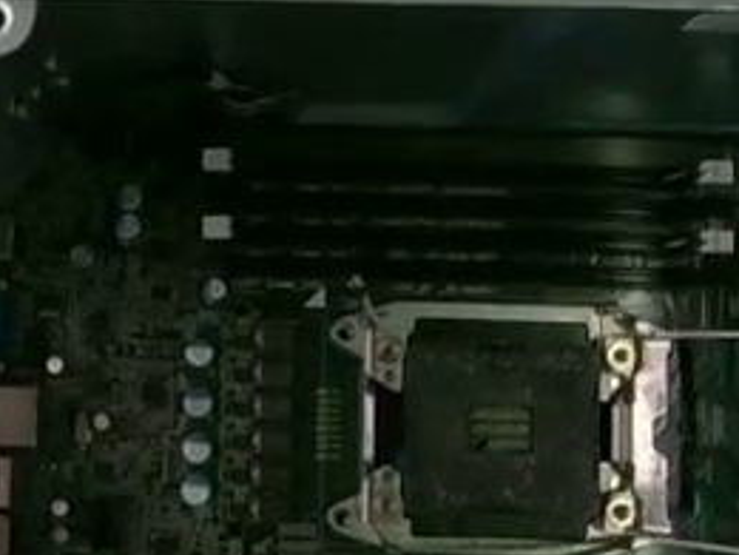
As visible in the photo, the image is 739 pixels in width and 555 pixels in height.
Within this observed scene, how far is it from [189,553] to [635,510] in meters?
0.132

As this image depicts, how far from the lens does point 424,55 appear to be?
10.32 inches

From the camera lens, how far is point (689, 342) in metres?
0.366

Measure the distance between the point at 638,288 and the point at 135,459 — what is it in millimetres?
162

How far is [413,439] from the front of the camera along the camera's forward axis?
13.72 inches

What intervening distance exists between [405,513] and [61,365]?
112 millimetres

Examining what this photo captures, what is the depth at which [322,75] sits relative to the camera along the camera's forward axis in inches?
11.46

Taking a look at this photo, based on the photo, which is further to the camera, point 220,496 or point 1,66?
point 220,496

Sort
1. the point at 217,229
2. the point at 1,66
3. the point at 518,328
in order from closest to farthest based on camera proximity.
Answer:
the point at 1,66, the point at 217,229, the point at 518,328

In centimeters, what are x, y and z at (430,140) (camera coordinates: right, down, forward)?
(1.8, -4.2, 35.8)

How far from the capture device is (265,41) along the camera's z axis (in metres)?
0.246

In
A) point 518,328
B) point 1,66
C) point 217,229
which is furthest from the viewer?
point 518,328

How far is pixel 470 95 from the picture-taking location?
317mm

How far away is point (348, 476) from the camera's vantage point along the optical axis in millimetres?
346

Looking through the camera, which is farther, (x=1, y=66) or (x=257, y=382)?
(x=257, y=382)

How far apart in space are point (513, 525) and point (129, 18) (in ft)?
0.665

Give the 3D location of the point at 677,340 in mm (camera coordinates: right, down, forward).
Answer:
(92, 19, 366)

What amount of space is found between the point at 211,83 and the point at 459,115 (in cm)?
7.9

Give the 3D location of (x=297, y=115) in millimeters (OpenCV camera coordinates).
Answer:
(-23, -49, 345)

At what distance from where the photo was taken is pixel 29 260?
1.106 feet

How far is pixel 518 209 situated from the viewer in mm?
360

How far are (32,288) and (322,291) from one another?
0.293 ft

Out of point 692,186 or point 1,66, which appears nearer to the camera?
point 1,66
